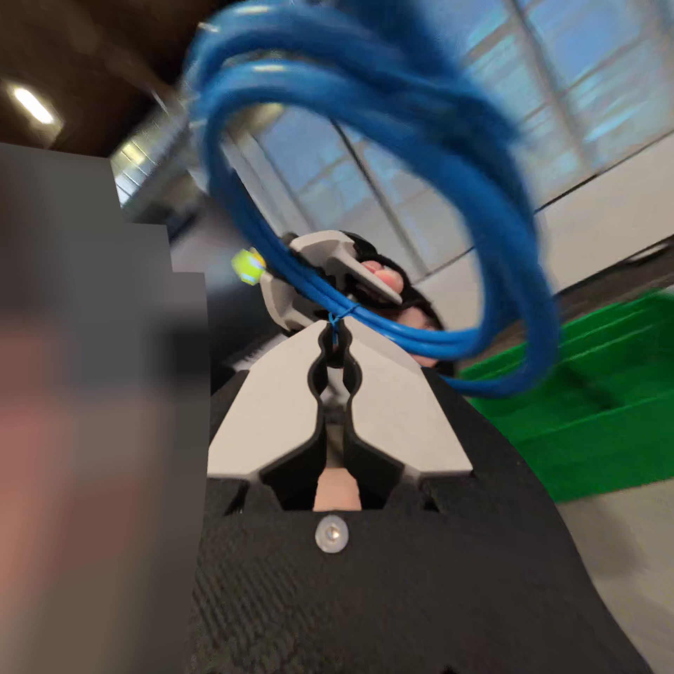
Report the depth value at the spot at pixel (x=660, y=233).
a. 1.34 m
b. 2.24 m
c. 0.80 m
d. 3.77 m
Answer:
b
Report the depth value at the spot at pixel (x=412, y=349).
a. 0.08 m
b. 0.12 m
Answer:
b
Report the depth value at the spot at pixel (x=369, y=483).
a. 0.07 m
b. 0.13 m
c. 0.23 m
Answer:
a
